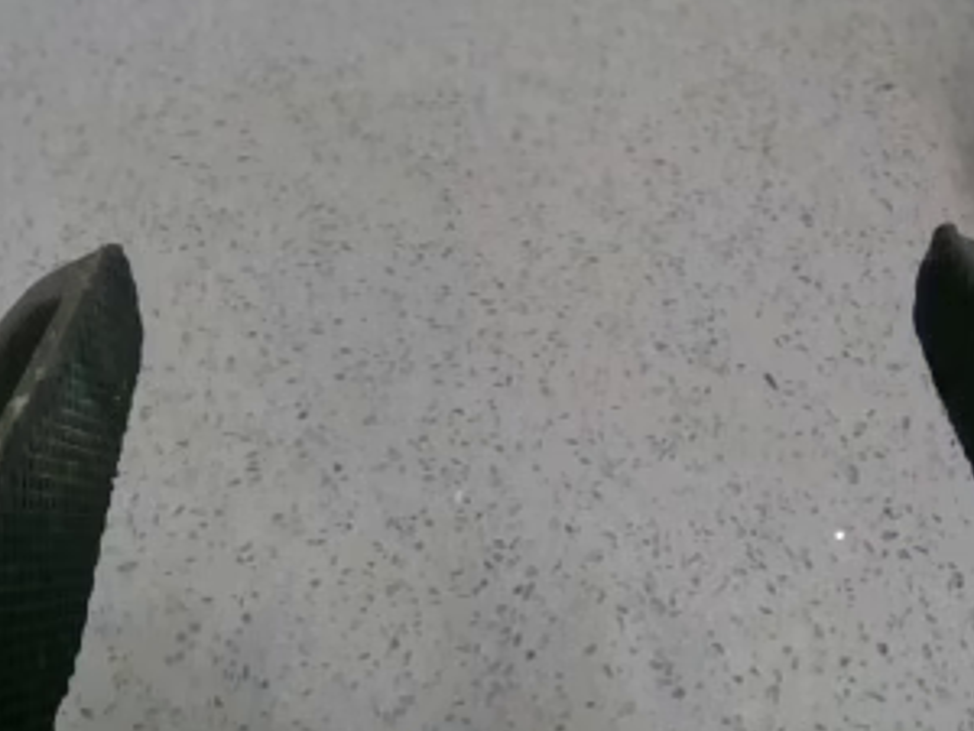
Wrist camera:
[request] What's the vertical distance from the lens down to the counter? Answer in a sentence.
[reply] The camera is at 261 mm.
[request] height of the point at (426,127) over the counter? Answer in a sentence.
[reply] It's 0 mm up.
